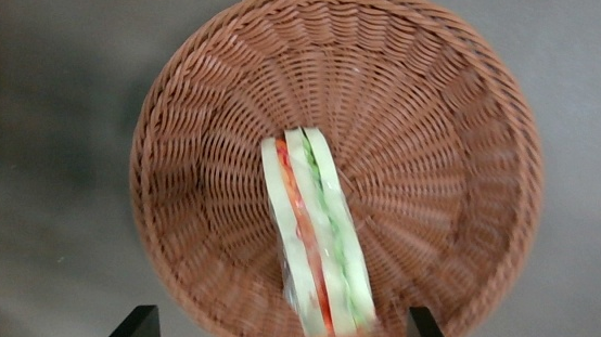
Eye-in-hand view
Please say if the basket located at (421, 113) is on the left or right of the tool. right
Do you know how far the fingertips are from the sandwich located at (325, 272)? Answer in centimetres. roughly 10.3 centimetres
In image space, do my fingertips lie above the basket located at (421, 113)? no
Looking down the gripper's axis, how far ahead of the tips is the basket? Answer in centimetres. roughly 17.5 centimetres
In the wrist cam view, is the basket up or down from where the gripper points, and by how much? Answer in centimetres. up 7.4 centimetres
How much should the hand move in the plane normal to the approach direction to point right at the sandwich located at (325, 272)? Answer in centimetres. right 1.8 centimetres; down 2.4 centimetres
